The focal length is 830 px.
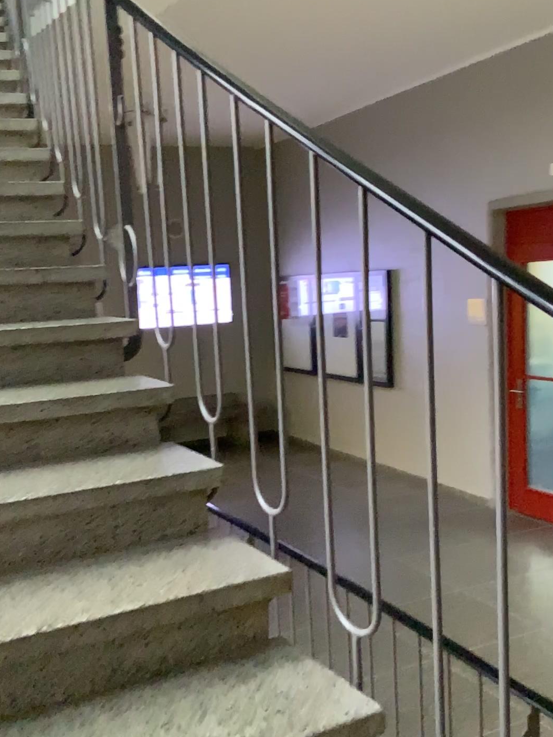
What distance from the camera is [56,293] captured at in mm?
2534

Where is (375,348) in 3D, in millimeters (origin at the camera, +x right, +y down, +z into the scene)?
(162, -32, 1382)

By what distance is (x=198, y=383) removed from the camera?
2050 mm

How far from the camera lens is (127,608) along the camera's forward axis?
58.3 inches

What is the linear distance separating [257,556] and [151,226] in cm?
97

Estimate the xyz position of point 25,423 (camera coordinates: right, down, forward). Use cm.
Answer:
(-61, 13, 199)

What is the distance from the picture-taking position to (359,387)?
4.63ft

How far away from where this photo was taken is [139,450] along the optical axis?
206 centimetres

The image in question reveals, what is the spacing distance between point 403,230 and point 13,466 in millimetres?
1134

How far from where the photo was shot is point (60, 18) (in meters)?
3.00

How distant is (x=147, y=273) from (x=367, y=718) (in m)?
1.25

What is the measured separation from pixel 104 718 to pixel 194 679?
20 cm

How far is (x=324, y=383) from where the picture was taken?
1445 mm

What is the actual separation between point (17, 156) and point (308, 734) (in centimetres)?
272

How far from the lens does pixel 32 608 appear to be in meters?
1.49

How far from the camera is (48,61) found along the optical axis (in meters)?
3.07

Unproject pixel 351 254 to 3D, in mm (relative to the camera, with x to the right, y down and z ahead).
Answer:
(125, -189, 1397)

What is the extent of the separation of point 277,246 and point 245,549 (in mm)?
636
